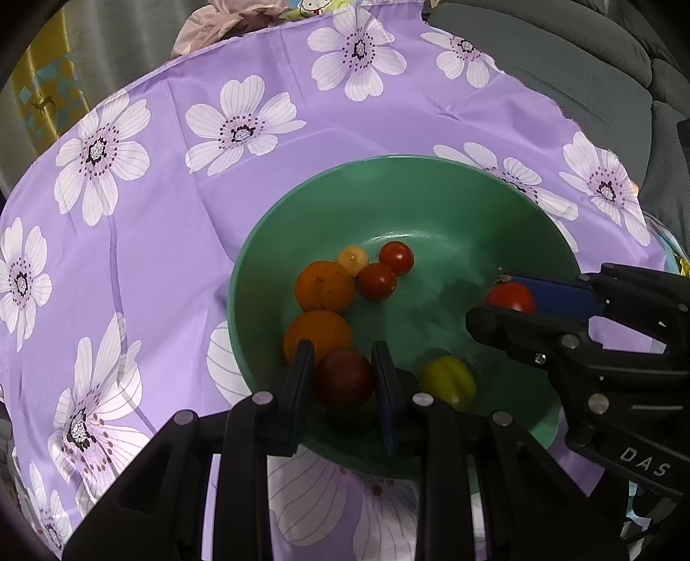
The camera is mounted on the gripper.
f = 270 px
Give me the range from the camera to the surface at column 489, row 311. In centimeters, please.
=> Approximately 9.6 centimeters
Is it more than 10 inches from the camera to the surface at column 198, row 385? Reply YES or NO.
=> NO
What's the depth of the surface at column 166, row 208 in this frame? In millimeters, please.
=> Approximately 315 millimeters
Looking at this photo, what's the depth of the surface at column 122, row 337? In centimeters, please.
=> Approximately 20.2 centimeters
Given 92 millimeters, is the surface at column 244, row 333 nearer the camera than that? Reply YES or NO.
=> NO
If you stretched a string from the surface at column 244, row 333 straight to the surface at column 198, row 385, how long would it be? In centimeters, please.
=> Approximately 8.3 centimeters
